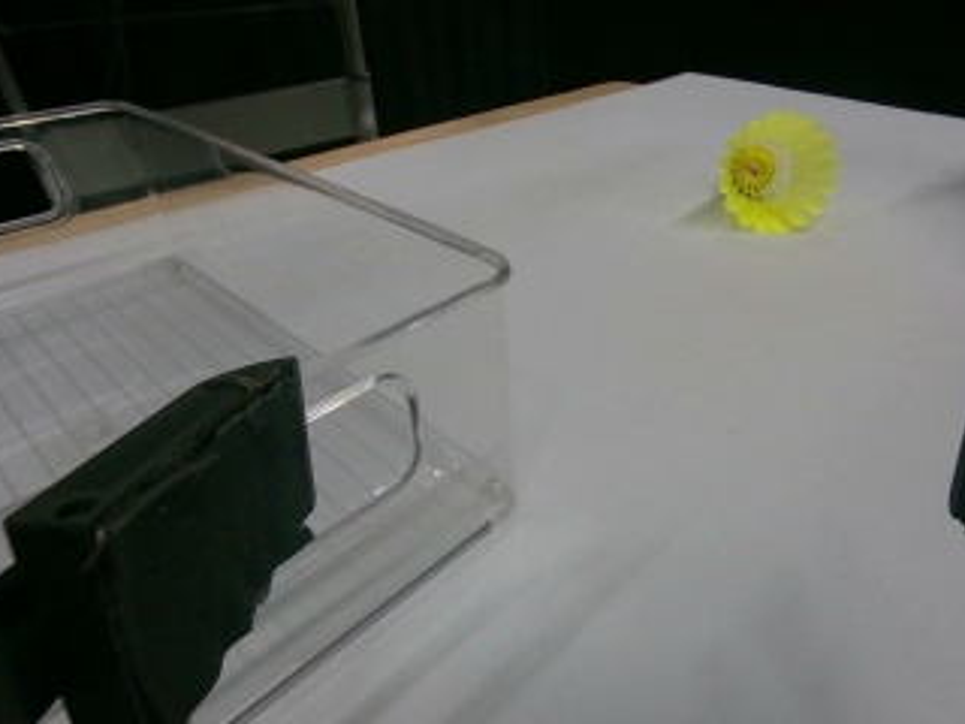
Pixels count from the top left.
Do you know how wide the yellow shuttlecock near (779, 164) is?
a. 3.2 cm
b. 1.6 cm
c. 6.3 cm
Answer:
c
